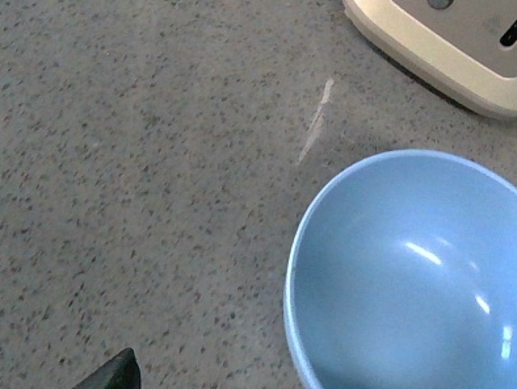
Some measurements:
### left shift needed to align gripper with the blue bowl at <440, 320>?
no

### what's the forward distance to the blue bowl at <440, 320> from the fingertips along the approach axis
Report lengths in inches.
4.9 in

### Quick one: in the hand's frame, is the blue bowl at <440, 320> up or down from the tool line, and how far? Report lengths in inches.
3.2 in down

